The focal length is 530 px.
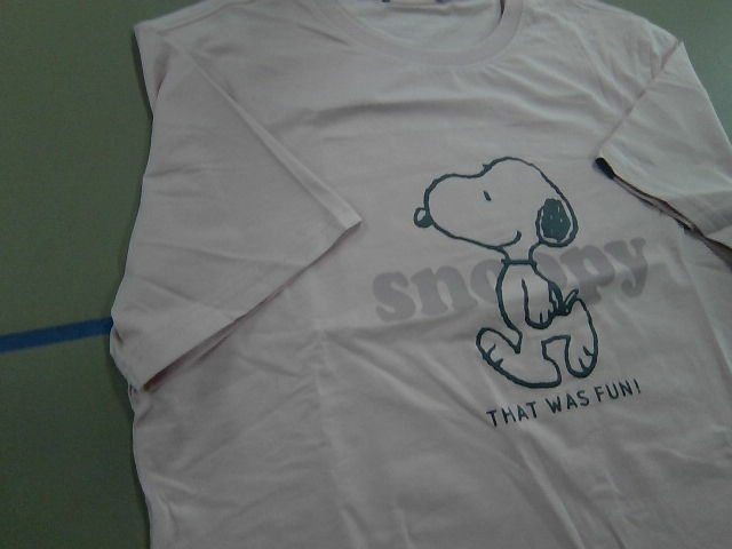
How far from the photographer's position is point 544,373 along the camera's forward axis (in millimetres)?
341

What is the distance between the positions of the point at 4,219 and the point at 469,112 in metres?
0.320

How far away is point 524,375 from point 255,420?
168mm

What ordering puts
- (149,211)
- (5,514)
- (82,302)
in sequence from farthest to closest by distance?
(149,211)
(82,302)
(5,514)

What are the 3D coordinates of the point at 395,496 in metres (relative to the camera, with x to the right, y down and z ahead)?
(0.016, 0.122, 0.295)

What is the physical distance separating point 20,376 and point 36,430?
1.22 inches

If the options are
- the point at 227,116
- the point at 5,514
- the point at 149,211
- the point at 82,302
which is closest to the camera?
the point at 5,514

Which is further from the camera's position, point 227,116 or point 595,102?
point 595,102

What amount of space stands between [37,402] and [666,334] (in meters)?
0.394

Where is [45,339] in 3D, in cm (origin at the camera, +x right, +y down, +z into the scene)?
(-17.8, 3.4, 29.3)

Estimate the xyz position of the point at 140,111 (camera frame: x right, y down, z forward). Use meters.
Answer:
(-0.151, -0.111, 0.354)

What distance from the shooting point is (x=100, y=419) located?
28.4cm

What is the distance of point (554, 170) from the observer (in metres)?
0.401

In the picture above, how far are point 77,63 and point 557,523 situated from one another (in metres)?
0.424

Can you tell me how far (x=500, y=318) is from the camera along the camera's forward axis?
1.145ft

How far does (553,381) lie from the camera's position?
1.117 ft

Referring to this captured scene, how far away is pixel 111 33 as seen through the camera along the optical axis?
0.372m

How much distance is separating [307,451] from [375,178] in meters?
0.185

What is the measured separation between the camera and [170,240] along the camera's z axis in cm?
32.6

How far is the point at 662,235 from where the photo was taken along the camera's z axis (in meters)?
0.398

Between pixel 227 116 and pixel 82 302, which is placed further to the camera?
pixel 227 116

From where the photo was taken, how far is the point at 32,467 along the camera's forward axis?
0.269 meters

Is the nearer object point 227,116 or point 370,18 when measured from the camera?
point 227,116
